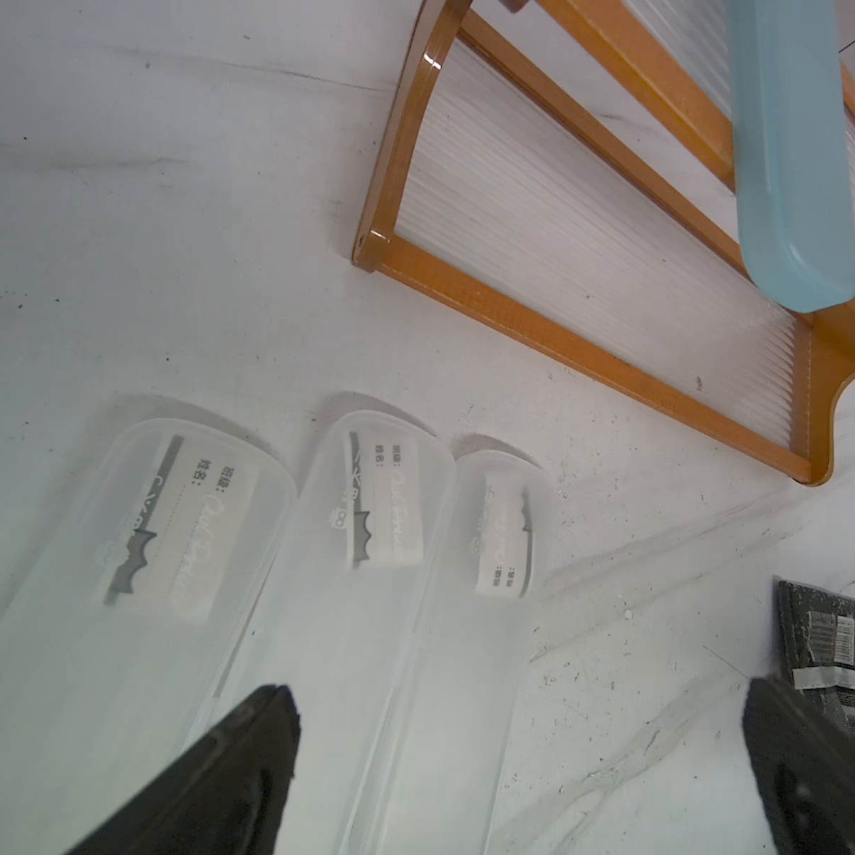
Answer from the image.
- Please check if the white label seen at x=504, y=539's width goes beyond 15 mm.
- Yep
